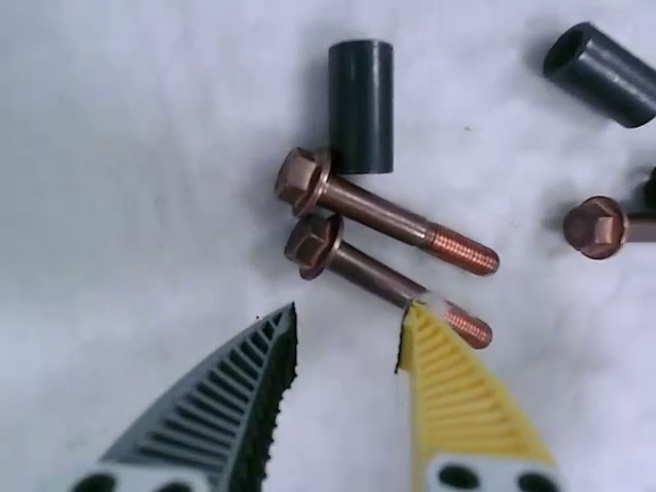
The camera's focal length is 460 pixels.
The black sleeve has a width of 0.018 meters.
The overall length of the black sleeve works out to 0.036 meters.
